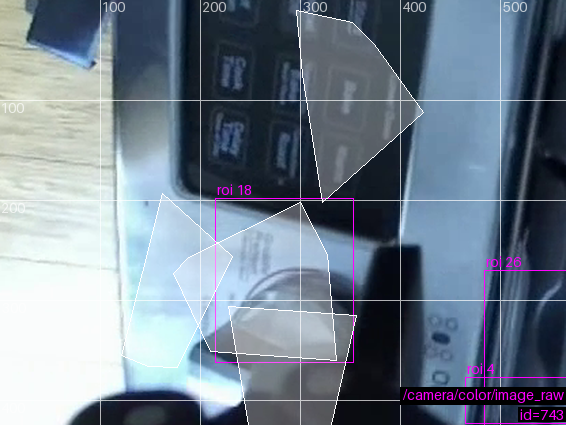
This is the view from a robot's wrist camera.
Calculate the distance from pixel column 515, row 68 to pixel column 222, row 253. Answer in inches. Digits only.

5.0

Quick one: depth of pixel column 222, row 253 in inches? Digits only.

14.3

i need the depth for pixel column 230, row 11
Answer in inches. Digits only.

13.5

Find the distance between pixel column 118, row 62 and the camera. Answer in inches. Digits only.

14.4

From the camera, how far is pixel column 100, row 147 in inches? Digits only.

52.1

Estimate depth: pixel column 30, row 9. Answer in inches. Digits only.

49.4

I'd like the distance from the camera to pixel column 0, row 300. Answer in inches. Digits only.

55.8

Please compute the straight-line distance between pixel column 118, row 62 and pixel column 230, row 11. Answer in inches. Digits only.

1.9

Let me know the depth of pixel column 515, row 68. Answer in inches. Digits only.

11.7

